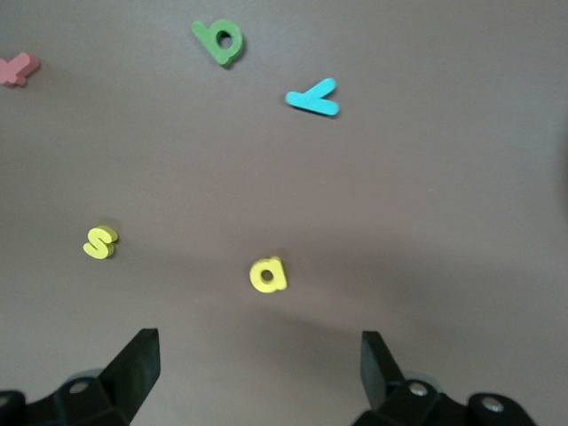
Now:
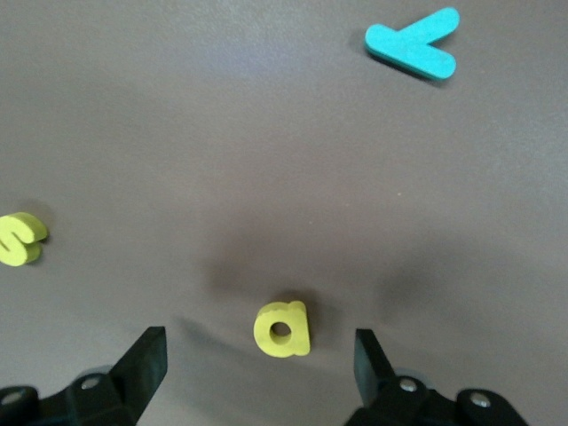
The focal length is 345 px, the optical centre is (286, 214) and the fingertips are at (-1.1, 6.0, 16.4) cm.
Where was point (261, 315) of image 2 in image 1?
[253, 267]
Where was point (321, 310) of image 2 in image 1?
[290, 260]
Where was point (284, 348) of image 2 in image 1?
[270, 286]
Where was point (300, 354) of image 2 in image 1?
[281, 289]
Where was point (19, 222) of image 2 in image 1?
[102, 231]
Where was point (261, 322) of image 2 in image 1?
[254, 272]
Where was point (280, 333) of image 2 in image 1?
[266, 277]
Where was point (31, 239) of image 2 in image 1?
[110, 240]
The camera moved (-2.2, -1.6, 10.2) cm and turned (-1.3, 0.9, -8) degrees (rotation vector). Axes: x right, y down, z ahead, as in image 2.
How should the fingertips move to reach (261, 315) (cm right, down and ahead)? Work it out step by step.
In image 1: (253, 267)
Lens distortion: small
With the camera's turn undone = (253, 267) rotated by (1.3, -0.9, 8) degrees = (241, 254)
Disparity in y = 254 − 315 = -61 px
Pixels from centre = 254 − 214 = 40 px
Depth = (focal length × move down − pixels from centre × move ahead) / disparity = (345 × (-1.6) − 40 × 10.2) / (-61) = (-552 − 408) / (-61) = -960 / (-61) = 15.7 cm
Right of the camera = (x − centre x) × depth / focal length = (261 − 286) × 15.7 / 345 = -1.1 cm
Down from the camera = (y − centre y) × depth / focal length = (315 − 214) × 15.7 / 345 = 4.6 cm
Offset = (right, down, depth) − fingertips = (-1.1, 4.6, 15.7) − (-1.1, 6.0, 16.4) = (0.0, -1.4, -0.7) cm
Would the fingertips close on that exact spot? maybe
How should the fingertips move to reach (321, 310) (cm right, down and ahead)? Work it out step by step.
In image 1: (290, 260)
Lens distortion: small
With the camera's turn undone = (290, 260) rotated by (1.3, -0.9, 8) degrees = (279, 252)
Disparity in y = 252 − 310 = -58 px
Pixels from centre = 252 − 214 = 38 px
Depth = (focal length × move down − pixels from centre × move ahead) / disparity = (345 × (-1.6) − 38 × 10.2) / (-58) = (-552 − 387.6) / (-58) = -939.6 / (-58) = 16.2 cm
Right of the camera = (x − centre x) × depth / focal length = (321 − 286) × 16.2 / 345 = 1.6 cm
Down from the camera = (y − centre y) × depth / focal length = (310 − 214) × 16.2 / 345 = 4.5 cm
Offset = (right, down, depth) − fingertips = (1.6, 4.5, 16.2) − (-1.1, 6.0, 16.4) = (2.7, -1.5, -0.2) cm
Would the fingertips close on that exact spot? maybe
